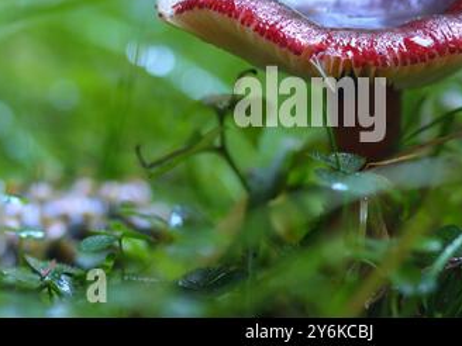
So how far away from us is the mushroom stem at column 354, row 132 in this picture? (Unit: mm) Maybe 239 millimeters.
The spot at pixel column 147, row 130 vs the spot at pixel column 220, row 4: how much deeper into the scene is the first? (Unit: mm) My estimate is 106 millimeters.
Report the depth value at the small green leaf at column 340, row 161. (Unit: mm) It's roughly 208 millimeters from the lens.
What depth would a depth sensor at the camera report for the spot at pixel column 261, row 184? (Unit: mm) About 248 millimeters.
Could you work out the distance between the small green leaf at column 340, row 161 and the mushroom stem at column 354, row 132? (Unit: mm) It's about 31 millimeters.
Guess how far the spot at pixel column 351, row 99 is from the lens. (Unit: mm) 233 millimeters from the camera.
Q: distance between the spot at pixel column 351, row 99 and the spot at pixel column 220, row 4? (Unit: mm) Estimated: 33 millimeters.
